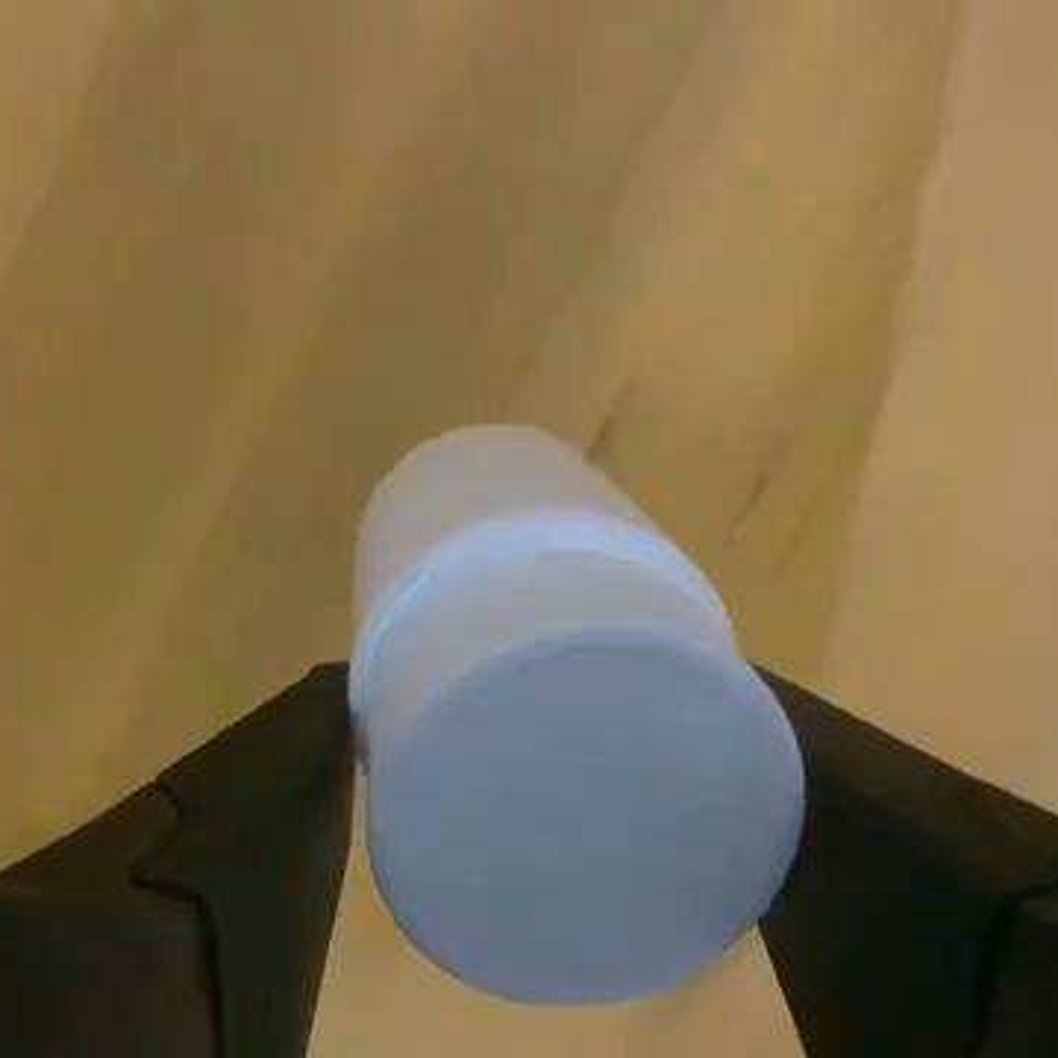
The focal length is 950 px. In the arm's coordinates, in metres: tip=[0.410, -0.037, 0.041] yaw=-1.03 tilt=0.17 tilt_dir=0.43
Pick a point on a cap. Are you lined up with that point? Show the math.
Cap: pixel (395, 636)
Where the gripper would land: (538, 695)
Offset right in the picture ≈ -0.016 m
Offset up in the picture ≈ 0.013 m
Picture right, in the arm's axes = (cos(yaw), sin(yaw)) = (cos(-1.03), sin(-1.03)) = (0.515, -0.857)
Picture up, in the arm's axes = (-sin(yaw), cos(yaw)) = (0.857, 0.515)
Move = offset right · picture right + offset up · picture up = -0.016 · (0.515, -0.857) + 0.013 · (0.857, 0.515) = (0.003, 0.020) m
New position = tip + move = (0.410, -0.037) + (0.003, 0.020) = (0.413, -0.017) m
Length of the move = √(0.003² + 0.020²) = 0.02022 m
Lined up (within 0.02 m)? 0.02022 ≥ 0.02, so no
